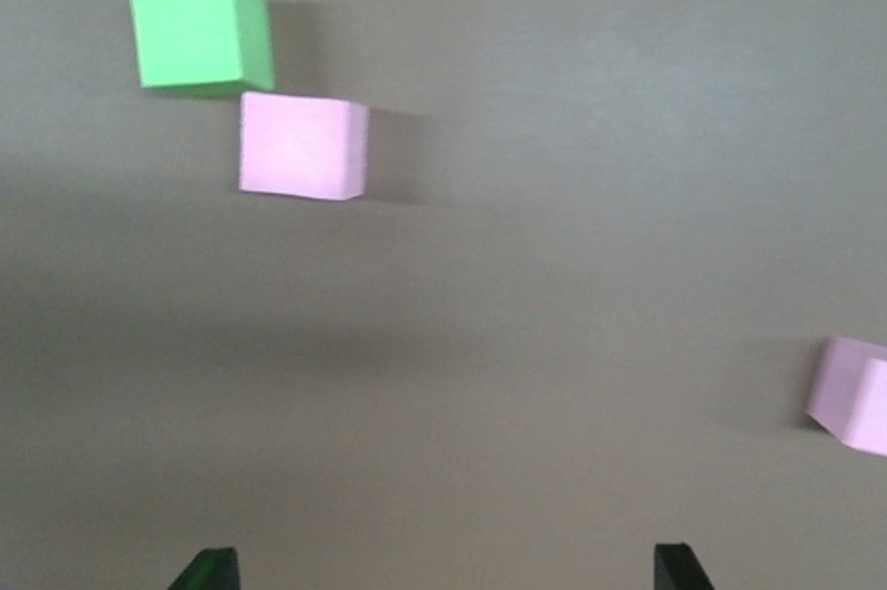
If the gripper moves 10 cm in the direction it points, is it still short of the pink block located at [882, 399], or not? yes
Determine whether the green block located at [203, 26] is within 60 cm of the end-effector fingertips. yes
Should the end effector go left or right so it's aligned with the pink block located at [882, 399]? Looks like right.
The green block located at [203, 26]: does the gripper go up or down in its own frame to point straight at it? Shift up.
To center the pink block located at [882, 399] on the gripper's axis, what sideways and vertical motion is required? It's 26.2 cm to the right and 3.9 cm down in the gripper's frame.
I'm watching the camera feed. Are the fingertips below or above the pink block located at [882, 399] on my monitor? The fingertips appear below the pink block located at [882, 399] in the 2D image.
